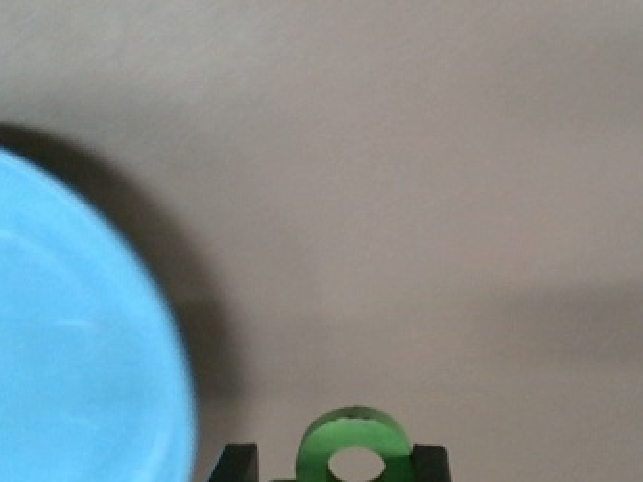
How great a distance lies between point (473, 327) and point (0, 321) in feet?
0.599

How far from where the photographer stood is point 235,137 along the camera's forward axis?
26.5 cm

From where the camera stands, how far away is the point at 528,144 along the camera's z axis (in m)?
0.244

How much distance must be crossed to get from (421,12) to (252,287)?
0.376ft

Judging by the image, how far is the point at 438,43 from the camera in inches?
9.54

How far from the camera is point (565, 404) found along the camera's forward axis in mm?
265

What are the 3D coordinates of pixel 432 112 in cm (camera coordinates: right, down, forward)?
(3.8, -4.3, 24.8)

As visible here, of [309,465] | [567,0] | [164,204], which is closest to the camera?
[309,465]

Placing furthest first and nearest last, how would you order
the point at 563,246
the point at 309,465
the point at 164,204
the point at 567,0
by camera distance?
the point at 164,204
the point at 563,246
the point at 567,0
the point at 309,465

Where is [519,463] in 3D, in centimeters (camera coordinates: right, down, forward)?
(7.4, 8.4, 27.5)

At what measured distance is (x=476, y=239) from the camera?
0.256 meters

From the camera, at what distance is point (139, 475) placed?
0.301 metres

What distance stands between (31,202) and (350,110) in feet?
0.401

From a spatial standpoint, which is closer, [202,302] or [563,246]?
[563,246]

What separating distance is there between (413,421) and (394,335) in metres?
0.035

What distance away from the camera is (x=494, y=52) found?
23.9 cm

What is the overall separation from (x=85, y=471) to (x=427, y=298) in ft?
0.518

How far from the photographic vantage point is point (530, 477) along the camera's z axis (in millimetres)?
275

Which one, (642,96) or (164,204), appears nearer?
(642,96)

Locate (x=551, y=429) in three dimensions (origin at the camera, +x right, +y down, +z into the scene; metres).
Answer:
(0.085, 0.069, 0.269)

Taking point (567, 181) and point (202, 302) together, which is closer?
point (567, 181)

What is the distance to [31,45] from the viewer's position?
272mm

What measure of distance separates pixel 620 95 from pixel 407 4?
7.5 cm
